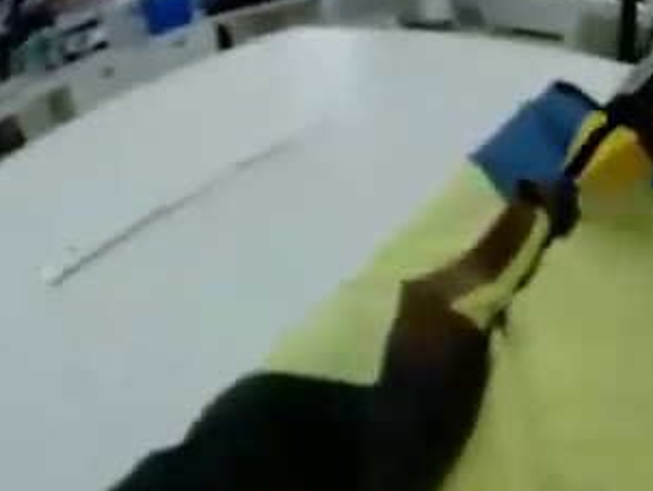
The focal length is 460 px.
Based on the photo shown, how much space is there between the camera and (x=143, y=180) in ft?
1.354

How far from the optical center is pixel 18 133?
11.918 ft

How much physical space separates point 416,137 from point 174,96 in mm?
471

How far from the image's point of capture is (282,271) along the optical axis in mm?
257

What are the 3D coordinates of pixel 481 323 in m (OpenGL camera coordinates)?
(0.064, -0.031, -0.181)

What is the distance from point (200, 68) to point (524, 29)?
14.054 feet

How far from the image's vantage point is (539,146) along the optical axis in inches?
12.49

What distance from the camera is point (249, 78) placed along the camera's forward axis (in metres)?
0.668

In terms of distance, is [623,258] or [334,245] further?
[334,245]

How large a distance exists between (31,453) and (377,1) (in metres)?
2.650

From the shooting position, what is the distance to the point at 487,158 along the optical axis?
1.000ft

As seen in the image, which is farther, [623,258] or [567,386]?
[623,258]

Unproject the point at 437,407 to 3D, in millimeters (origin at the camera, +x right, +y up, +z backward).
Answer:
(38, -55, -146)

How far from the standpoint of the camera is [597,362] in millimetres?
163

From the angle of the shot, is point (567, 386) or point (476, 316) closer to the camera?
point (567, 386)

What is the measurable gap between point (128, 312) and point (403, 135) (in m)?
0.262

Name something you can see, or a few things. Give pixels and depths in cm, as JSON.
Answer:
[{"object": "white round desk", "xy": [37, 297], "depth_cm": 28.9}, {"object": "dark blue cloth garment", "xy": [275, 470], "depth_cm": 13.0}]

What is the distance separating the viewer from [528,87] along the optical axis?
1.540 feet
